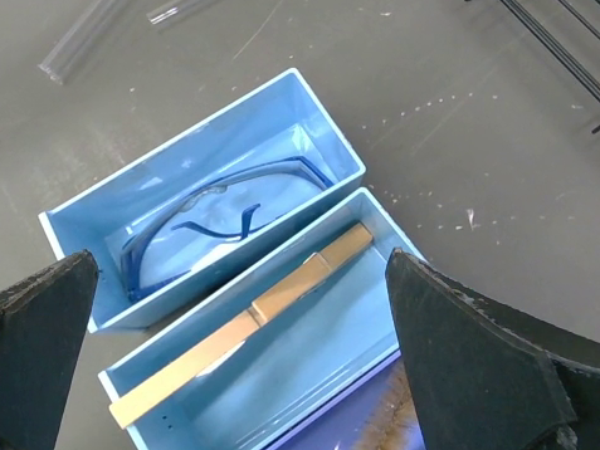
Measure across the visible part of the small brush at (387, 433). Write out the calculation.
True size ~ 2.2 cm
Endpoints: (367, 423), (406, 442)
Size in the image = sqrt((406 - 367)**2 + (442 - 423)**2) = 43 px
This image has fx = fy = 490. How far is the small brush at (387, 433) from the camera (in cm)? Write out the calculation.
Depth = focal length * true size / size in the image = 490 * 2.2 / 43 = 25.1 cm
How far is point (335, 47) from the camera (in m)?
0.361
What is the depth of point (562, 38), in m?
0.339
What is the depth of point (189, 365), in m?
0.250
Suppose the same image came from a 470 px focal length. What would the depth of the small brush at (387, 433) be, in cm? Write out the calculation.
Depth = focal length * true size / size in the image = 470 * 2.2 / 43 = 24.0 cm
